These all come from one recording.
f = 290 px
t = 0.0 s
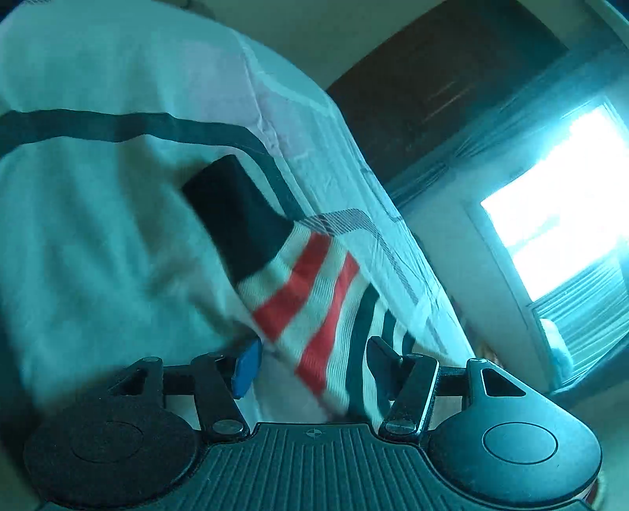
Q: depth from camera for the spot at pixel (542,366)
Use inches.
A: 61.6
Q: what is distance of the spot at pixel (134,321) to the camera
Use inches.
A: 4.4
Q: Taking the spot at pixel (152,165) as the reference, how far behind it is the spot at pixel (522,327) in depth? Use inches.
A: 57.1
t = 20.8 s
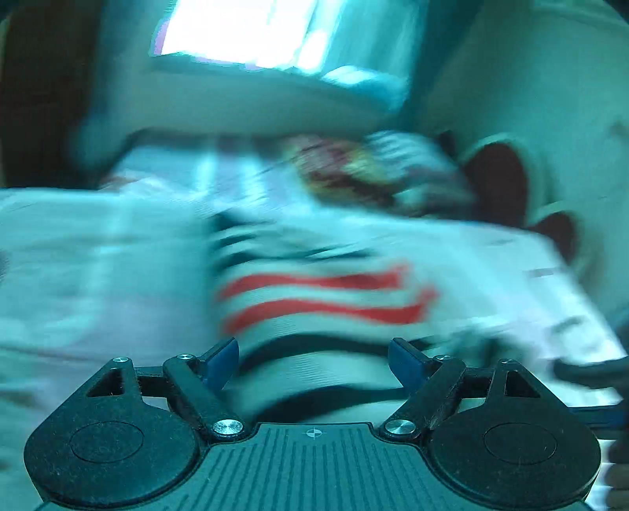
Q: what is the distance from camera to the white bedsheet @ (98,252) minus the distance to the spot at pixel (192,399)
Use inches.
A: 7.1
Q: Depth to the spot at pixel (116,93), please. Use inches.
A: 41.7
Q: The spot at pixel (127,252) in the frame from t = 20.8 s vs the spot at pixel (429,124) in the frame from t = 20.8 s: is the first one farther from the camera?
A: Nope.
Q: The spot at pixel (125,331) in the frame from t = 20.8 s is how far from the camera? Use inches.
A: 8.2
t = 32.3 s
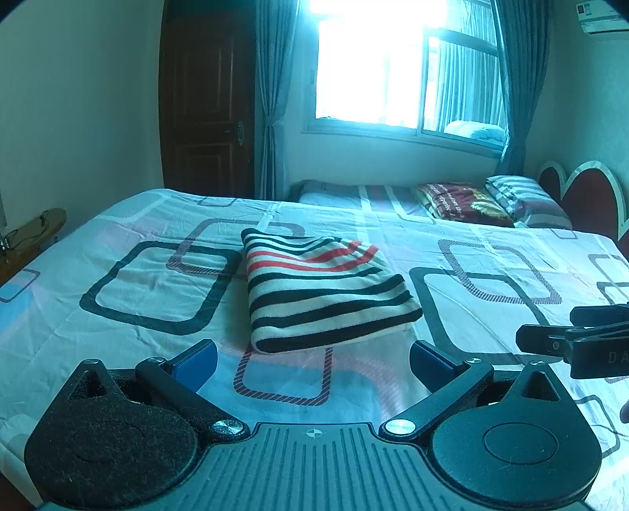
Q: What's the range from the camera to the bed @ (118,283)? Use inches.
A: 17.8
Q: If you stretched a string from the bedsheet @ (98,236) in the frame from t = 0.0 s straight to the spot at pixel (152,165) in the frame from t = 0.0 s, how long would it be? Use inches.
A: 2.5
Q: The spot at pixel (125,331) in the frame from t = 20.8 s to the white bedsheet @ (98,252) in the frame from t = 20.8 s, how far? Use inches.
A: 4.4
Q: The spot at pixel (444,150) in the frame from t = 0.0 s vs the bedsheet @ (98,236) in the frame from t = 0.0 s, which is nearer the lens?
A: bedsheet @ (98,236) in the frame from t = 0.0 s
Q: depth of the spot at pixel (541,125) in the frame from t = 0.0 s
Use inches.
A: 46.1
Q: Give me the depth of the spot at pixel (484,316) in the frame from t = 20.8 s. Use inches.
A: 15.0
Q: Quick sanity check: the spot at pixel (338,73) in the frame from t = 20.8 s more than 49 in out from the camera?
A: Yep.
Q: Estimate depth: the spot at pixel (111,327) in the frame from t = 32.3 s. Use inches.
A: 14.5
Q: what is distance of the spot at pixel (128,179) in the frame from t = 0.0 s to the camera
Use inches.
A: 5.4
